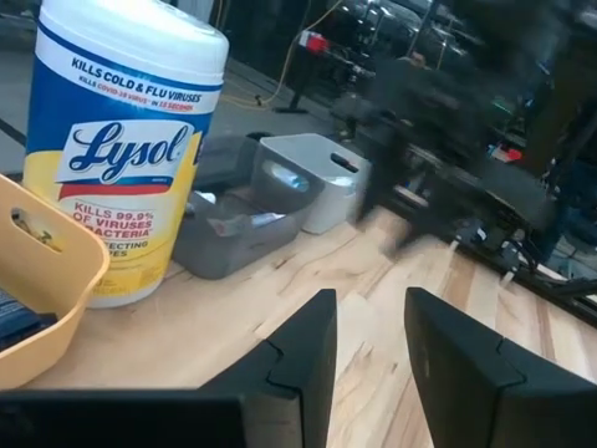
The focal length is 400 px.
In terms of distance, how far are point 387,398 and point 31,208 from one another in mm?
302

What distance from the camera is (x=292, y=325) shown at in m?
0.081

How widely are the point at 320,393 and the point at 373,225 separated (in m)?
0.599

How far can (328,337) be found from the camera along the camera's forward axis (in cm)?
8.0

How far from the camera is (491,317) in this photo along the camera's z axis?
52.8 cm

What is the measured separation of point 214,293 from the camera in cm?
38.2

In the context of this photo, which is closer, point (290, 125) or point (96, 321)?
point (96, 321)

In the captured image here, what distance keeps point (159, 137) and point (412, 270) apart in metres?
0.413

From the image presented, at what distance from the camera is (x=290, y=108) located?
5080mm

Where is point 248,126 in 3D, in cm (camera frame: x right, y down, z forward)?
(-46.2, -92.1, 388.0)

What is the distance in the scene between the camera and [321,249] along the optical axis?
1.733ft

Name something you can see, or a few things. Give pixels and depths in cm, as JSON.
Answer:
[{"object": "dark bin", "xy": [230, 230], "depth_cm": 36.8}, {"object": "grey bin", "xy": [305, 181], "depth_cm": 52.0}]

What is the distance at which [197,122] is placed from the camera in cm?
27.6

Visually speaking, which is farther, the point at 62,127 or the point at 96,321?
the point at 96,321

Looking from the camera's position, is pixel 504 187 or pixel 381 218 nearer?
pixel 504 187

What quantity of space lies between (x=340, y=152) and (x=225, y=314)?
42.3cm

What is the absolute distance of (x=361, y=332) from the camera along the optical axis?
0.404 m

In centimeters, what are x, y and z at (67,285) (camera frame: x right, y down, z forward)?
(-15.0, 4.0, 27.8)
